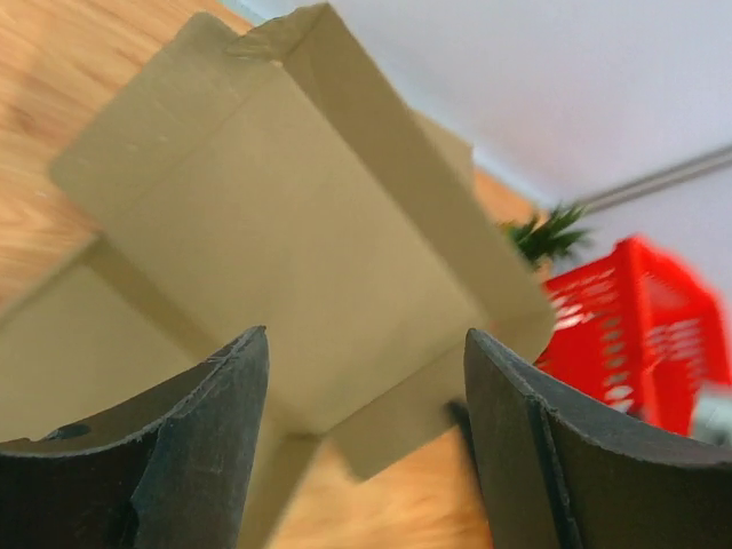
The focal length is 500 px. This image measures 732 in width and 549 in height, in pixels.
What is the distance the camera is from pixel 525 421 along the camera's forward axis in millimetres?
86

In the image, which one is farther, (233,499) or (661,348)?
(661,348)

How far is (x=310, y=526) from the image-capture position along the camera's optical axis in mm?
486

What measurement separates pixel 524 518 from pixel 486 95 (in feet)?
2.39

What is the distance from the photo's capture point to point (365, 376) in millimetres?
421

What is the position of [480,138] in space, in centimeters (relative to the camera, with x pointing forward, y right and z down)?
(82.0, 19.1, -22.5)

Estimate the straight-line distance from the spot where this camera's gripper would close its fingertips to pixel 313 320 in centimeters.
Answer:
25.2

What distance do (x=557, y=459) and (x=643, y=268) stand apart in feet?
2.05

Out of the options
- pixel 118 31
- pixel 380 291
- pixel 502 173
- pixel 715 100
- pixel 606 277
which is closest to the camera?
pixel 380 291

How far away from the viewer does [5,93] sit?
402mm

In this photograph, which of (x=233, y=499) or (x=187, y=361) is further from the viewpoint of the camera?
(x=187, y=361)

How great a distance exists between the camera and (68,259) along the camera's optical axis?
404 mm

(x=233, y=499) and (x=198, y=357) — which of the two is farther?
(x=198, y=357)

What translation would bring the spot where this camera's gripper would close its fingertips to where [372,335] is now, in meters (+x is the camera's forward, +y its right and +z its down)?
(0.256, 0.005, 0.031)

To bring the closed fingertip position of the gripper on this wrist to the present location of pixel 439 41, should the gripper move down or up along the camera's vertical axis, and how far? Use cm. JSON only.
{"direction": "up", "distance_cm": 32.2}

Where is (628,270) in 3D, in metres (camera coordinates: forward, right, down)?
(0.567, 0.304, -0.005)

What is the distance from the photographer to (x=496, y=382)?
107mm

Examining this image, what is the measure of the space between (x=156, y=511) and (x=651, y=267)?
0.68m

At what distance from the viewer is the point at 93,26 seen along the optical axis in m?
0.46

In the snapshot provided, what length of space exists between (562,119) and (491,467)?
0.77m

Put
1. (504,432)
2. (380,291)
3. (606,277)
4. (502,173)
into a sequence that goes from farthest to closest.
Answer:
(502,173) > (606,277) > (380,291) > (504,432)

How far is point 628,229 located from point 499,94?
1.285 feet

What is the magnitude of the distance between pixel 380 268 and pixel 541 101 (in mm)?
497

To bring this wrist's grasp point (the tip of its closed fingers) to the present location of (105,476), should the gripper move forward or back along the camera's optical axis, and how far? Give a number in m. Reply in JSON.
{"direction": "back", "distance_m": 0.096}

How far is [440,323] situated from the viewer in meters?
0.40

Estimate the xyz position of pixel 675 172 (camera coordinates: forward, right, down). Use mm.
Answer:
(856, 543, -180)

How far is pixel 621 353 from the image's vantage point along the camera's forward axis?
54.7cm
